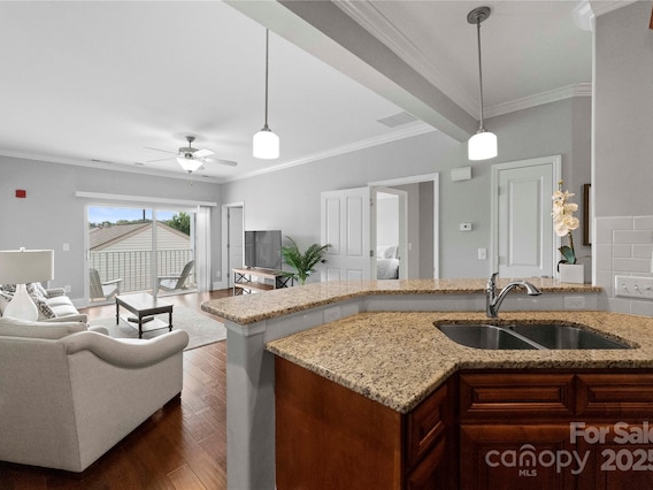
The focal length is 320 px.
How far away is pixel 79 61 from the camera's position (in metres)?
2.55

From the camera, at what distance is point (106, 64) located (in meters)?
2.60

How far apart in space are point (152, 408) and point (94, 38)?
8.86ft

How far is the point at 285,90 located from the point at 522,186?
262 cm

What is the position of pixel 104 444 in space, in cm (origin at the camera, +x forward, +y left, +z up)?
(186, 132, -119)

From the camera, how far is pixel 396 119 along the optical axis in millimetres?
3853

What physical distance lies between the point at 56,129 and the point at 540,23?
17.7 feet

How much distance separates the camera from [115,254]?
6.31 m

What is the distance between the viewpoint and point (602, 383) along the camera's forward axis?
1.17 m

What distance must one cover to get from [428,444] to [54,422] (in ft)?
6.47

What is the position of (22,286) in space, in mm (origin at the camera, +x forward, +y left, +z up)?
(2725, 2671, -368)

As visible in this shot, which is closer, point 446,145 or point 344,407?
point 344,407

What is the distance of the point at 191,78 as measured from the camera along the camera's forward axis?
112 inches

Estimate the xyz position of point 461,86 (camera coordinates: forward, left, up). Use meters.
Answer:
(3.02, -1.28, 1.50)

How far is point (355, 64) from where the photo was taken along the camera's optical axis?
204 centimetres

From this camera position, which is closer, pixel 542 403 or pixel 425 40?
pixel 542 403

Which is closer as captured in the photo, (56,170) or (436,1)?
(436,1)

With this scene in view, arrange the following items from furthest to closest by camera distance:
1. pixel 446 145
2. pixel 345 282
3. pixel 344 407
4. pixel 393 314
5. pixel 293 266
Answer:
pixel 293 266, pixel 446 145, pixel 345 282, pixel 393 314, pixel 344 407

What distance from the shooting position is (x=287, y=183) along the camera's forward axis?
609 centimetres

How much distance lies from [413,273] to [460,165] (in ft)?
8.62

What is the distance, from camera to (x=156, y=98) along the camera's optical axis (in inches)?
126

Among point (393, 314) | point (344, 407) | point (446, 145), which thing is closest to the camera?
point (344, 407)

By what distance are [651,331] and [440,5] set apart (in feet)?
6.88
